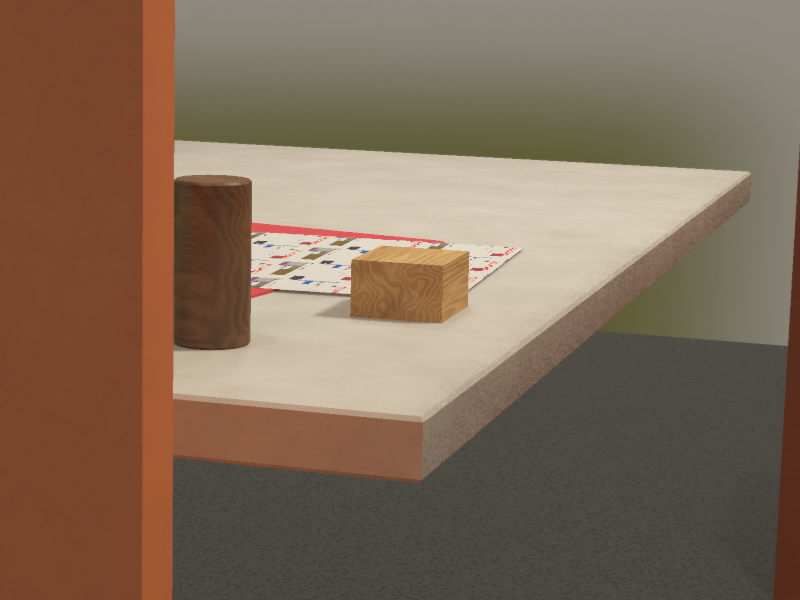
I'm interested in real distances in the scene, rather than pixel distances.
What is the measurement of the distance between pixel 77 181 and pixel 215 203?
1.360 ft

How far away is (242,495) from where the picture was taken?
3.886 m

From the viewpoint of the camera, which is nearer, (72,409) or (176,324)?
(72,409)

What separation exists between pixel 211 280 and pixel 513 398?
0.158m

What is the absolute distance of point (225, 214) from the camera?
0.935 m

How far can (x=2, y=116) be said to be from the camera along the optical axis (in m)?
0.522

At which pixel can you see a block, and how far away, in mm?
[409,284], 1029 mm

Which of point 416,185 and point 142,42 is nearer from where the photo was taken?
point 142,42

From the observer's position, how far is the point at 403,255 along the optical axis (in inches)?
41.49

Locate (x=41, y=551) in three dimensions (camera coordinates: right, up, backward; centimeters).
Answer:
(-9.7, -6.8, -53.9)

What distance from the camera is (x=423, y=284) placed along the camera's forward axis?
1027mm

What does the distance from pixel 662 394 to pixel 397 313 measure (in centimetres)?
389.7

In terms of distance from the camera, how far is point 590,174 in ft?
5.711

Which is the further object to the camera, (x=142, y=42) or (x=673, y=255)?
(x=673, y=255)

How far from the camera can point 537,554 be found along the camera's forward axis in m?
3.551

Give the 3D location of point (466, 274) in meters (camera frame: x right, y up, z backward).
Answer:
(0.036, 0.014, -1.071)

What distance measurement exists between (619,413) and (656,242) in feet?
10.981

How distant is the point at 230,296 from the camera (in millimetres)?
943
